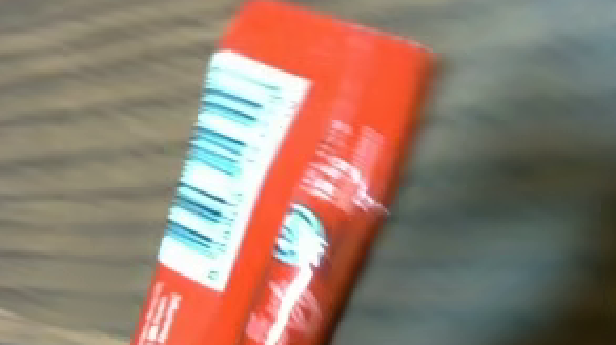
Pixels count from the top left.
[INFO] measured distance the white barcode label at column 255, row 93 to the thin red packet at column 316, row 80: 1.0 centimeters.
[INFO] the white barcode label at column 255, row 93 measured length: 3.4 centimeters.
[INFO] camera-to-white barcode label at column 255, row 93 distance: 10.2 centimeters.
